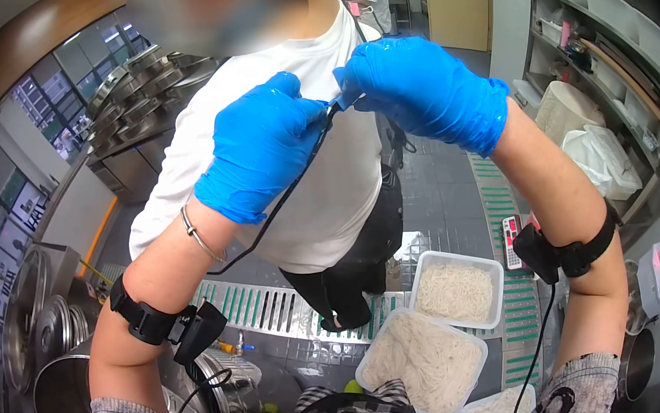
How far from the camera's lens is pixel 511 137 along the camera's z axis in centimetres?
14.3

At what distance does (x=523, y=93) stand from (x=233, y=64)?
7.159ft

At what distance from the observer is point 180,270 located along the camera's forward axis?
0.171m

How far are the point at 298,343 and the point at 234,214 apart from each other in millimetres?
1345

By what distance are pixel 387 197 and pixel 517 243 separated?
325 millimetres

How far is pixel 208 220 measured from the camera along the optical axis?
17.5cm

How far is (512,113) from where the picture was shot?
14.1 cm

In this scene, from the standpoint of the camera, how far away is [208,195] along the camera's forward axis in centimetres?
17.5

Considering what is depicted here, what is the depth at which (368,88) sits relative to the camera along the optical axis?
0.162 meters

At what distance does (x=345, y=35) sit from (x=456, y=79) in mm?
205

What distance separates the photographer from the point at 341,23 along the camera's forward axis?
284mm

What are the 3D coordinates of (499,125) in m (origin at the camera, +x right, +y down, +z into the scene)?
(0.113, -0.054, 0.141)

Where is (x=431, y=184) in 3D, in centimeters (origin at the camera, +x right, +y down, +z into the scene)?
(72.9, -15.9, 178.8)

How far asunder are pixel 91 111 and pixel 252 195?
1.996 meters

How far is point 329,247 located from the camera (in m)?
0.471

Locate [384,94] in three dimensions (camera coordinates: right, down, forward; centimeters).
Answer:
(3.7, -7.3, 15.8)

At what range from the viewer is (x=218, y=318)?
21.4 cm
